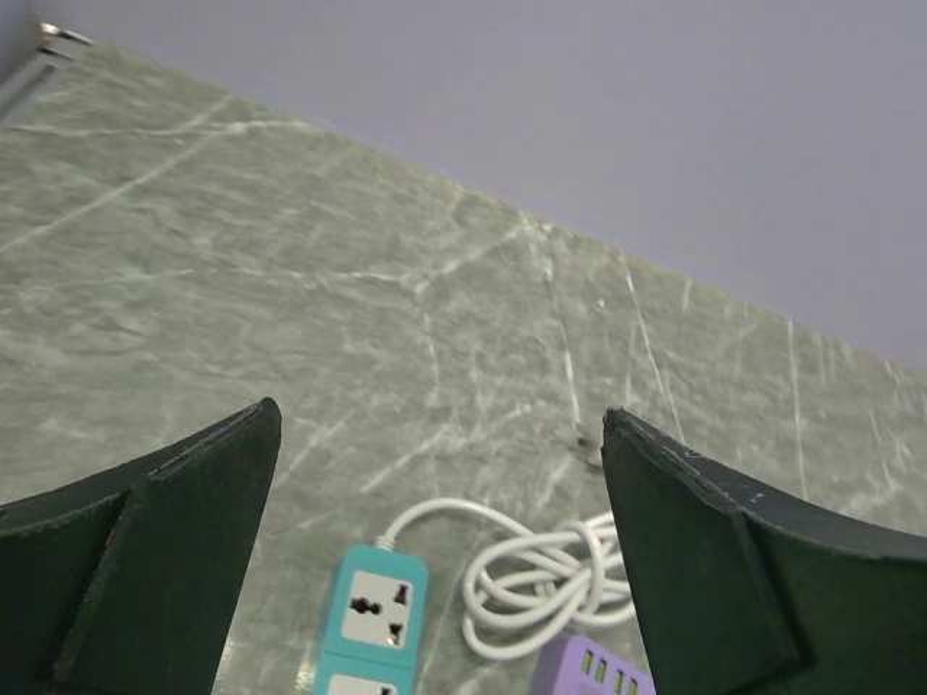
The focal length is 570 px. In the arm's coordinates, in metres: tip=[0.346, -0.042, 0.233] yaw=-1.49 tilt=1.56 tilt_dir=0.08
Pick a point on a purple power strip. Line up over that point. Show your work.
Purple power strip: pixel (574, 665)
Going straight down, the gripper lands at: (291, 612)
Gap right in the image ~ 0.156 m
Gap up in the image ~ -0.018 m
Image right, in the arm's axes = (cos(yaw), sin(yaw)) = (cos(-1.49), sin(-1.49)) = (0.081, -0.997)
Image up, in the arm's axes = (-sin(yaw), cos(yaw)) = (0.997, 0.081)
Move = gap right * image right + gap up * image up = 0.156 * (0.081, -0.997) + (-0.018) * (0.997, 0.081) = (-0.005, -0.157) m
Goal = tip + move = (0.346, -0.042) + (-0.005, -0.157) = (0.341, -0.199) m
Length of the move = sqrt((-0.005)**2 + (-0.157)**2) = 0.157 m
Already lined up (within 0.02 m)? 0.157 >= 0.02, so no
